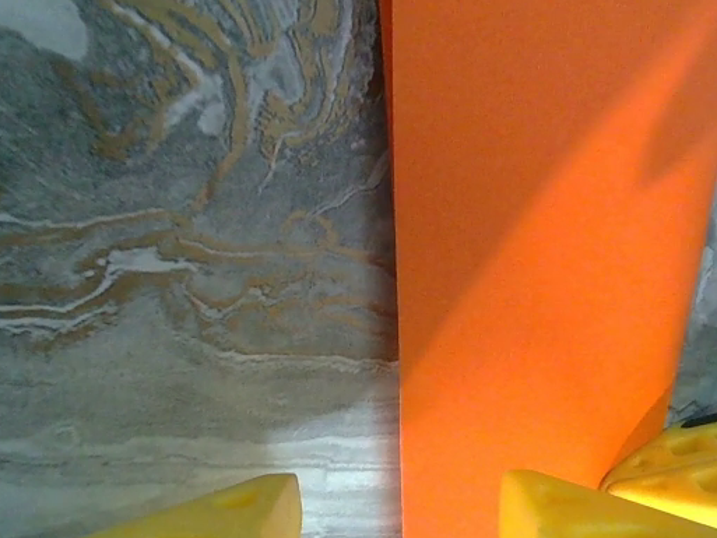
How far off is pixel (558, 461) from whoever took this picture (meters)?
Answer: 0.135 meters.
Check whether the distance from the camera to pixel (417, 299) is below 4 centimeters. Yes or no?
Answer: No.
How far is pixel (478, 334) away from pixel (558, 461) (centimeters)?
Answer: 5.1 centimeters.
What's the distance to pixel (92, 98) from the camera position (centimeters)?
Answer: 7.0 centimeters.
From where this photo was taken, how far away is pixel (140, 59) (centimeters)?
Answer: 7.2 centimeters.
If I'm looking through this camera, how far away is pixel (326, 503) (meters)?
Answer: 0.105 meters.
